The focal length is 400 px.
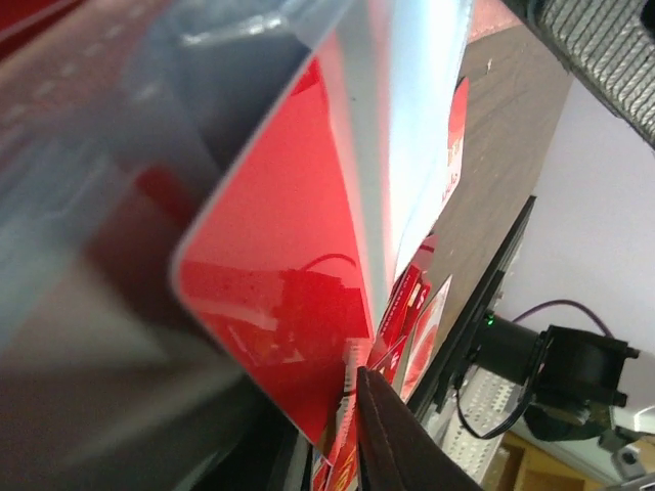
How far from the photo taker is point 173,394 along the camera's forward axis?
70 mm

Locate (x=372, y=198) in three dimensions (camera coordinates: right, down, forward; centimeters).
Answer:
(1.0, -1.3, 10.4)

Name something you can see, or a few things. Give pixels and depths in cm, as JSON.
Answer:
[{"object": "red card", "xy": [297, 307], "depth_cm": 8.2}]

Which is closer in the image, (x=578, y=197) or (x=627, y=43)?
(x=627, y=43)

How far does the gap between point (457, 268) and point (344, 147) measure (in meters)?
0.206

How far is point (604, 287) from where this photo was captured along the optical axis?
26.50 inches

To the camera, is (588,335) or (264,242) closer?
(264,242)

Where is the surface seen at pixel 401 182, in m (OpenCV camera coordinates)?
(0.021, -0.020, 0.118)

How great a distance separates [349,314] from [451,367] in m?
0.322

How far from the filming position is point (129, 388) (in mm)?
61

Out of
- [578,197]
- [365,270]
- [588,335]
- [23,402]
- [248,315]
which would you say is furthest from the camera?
[578,197]

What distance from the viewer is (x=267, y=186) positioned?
6.8 cm

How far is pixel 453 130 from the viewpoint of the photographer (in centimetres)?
15.1

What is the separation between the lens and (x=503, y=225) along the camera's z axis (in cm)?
40.9

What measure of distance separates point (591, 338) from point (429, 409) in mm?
172

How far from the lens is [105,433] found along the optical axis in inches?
2.37

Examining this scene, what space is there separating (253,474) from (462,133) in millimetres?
148

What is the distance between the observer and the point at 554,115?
1.483ft
